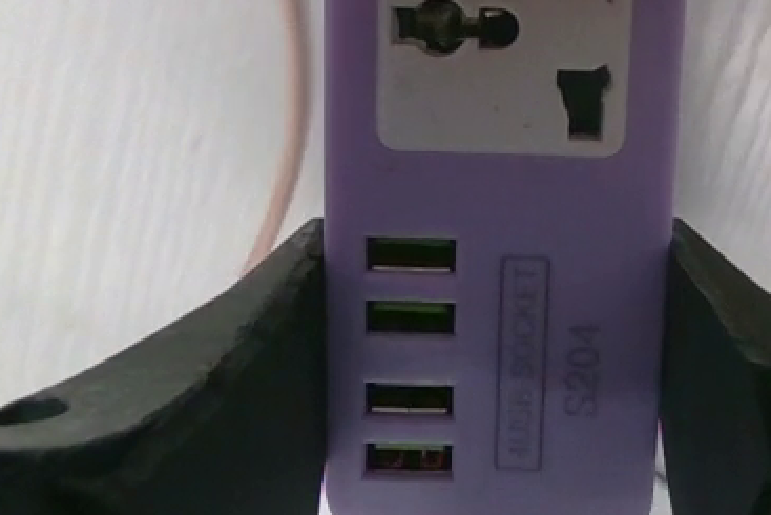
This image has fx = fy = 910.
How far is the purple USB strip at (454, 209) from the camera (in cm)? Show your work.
True size ≈ 4.6 cm
Endpoints: (326, 202), (670, 221)
Size in pixels = √((670 - 326)² + (221 - 202)²) = 345 px
Distance from the camera = focal length · true size / size in pixels = 910 · 4.6 / 345 = 12.1 cm
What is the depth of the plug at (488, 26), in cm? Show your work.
True size ≈ 3.2 cm
Endpoints: (378, 23), (630, 31)
Size in pixels = √((630 - 378)² + (31 - 23)²) = 252 px
Distance from the camera = focal length · true size / size in pixels = 910 · 3.2 / 252 = 11.6 cm
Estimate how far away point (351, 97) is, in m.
0.117
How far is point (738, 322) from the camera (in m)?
0.096
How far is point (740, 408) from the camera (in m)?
0.084
